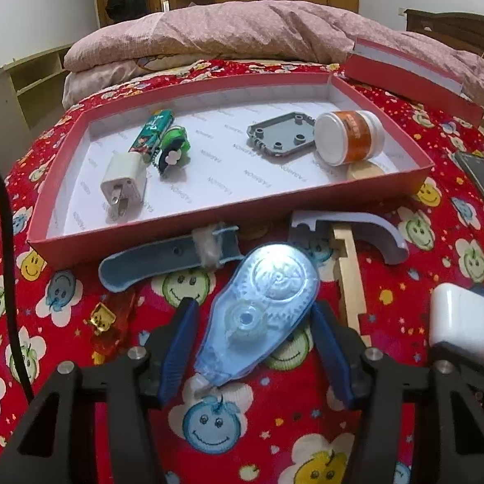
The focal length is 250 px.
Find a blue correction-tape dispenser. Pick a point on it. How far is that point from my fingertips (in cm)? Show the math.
Where the fingertips would meet: at (252, 305), depth ≈ 13.1 cm
Blue correction-tape dispenser: at (259, 308), depth ≈ 10.9 cm
Forward = object depth − fingertip depth = 10.9 − 13.1 = -2.2 cm
Right of the fingertips ≈ 0.3 cm
Down from the fingertips ≈ -0.4 cm
Straight-line distance = √(forward² + right² + down²) = √((-2.2)² + 0.3² + (-0.4)²) = 2.3 cm
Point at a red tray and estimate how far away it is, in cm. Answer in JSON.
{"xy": [222, 215], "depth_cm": 12.4}
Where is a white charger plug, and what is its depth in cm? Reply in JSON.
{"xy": [125, 186], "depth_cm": 14.4}
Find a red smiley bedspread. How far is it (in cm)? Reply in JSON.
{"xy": [222, 423], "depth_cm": 9.0}
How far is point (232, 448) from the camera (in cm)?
8.3
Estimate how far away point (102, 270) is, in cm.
10.8
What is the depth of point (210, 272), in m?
0.134
